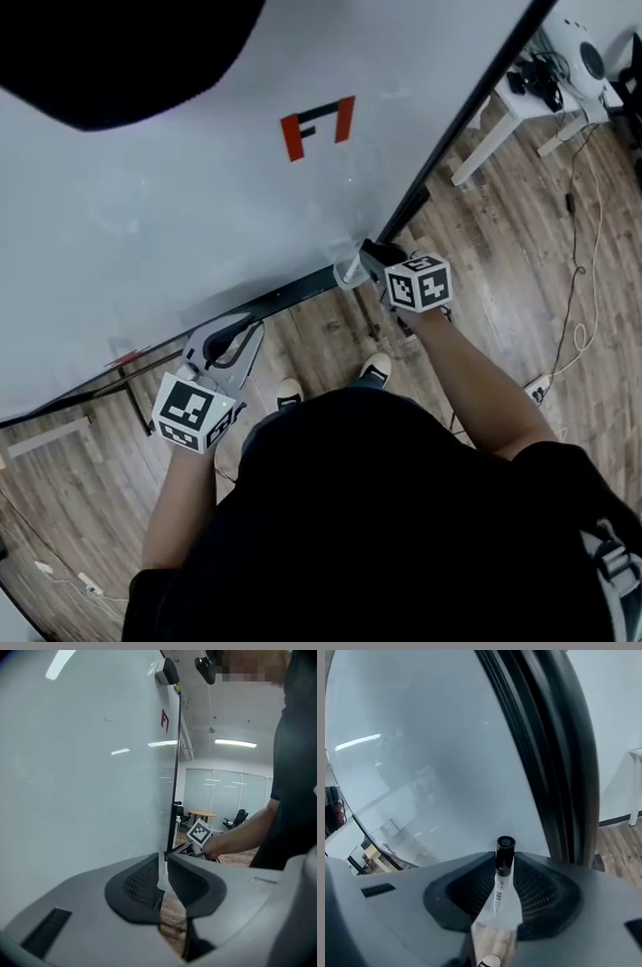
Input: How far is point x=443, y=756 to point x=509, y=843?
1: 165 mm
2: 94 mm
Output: 2
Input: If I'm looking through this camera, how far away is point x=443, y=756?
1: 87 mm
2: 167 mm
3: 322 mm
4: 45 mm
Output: 1
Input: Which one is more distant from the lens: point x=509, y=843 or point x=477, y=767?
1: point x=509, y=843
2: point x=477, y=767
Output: 1
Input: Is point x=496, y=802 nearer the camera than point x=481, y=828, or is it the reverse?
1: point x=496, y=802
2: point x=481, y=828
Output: 1
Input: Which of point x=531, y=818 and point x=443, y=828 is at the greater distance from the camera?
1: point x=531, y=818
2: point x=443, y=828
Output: 2
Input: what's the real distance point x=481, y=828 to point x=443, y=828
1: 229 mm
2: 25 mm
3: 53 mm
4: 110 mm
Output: 3
